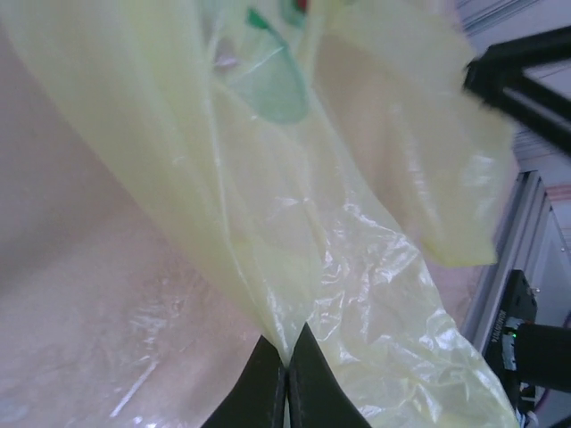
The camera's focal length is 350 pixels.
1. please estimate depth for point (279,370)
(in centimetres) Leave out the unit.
6.6
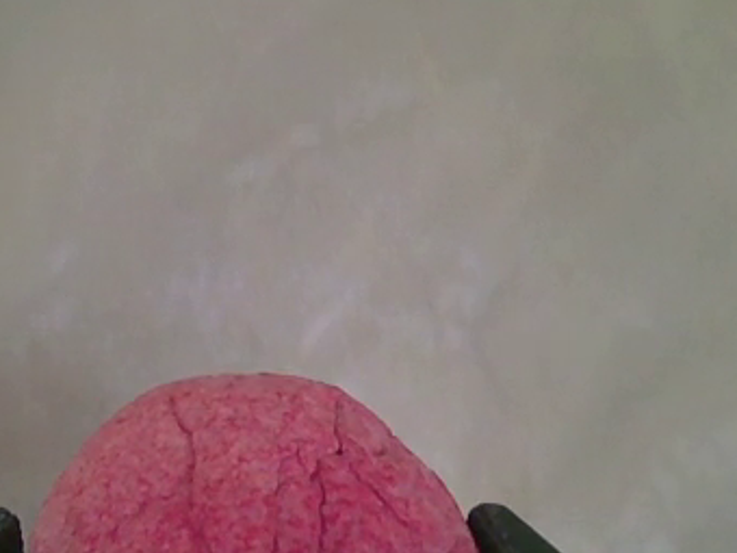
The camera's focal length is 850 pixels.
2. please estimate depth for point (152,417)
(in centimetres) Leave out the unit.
8.5
